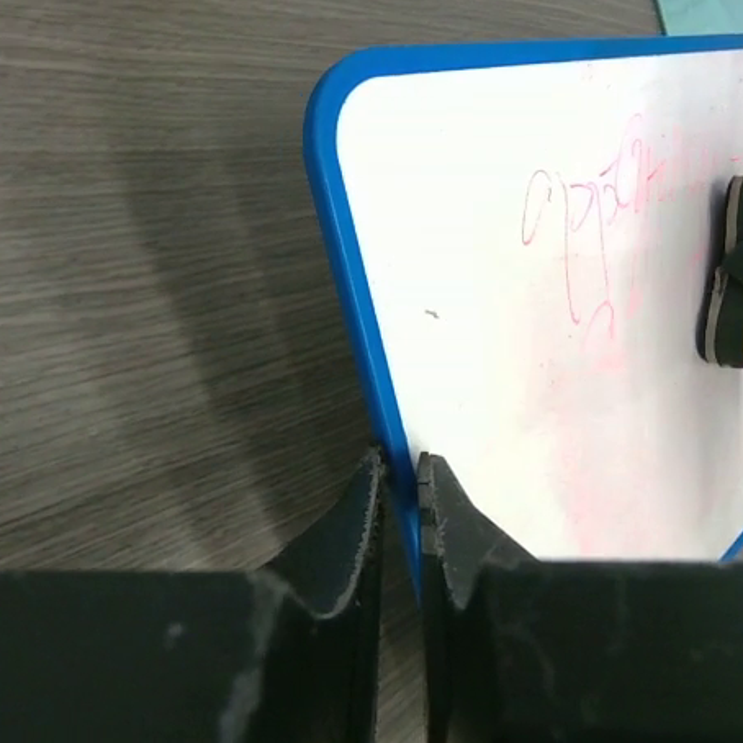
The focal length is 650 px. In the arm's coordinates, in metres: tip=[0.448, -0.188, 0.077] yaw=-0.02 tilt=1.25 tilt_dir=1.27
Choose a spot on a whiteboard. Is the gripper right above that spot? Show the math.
Whiteboard: at (516, 213)
Going straight down, the gripper lands at: (279, 490)
Gap right in the image ≈ 0.016 m
Gap up in the image ≈ 0.062 m
Image right, in the arm's axes = (cos(yaw), sin(yaw)) = (cos(-0.02), sin(-0.02)) = (1.000, -0.020)
Image up, in the arm's axes = (-sin(yaw), cos(yaw)) = (0.020, 1.000)
Move = gap right · image right + gap up · image up = 0.016 · (1.000, -0.020) + 0.062 · (0.020, 1.000) = (0.017, 0.062) m
Goal = tip + move = (0.448, -0.188) + (0.017, 0.062) = (0.465, -0.126) m
Length of the move = √(0.017² + 0.062²) = 0.064 m
Lined up (within 0.02 m)? 0.064 ≥ 0.02, so no
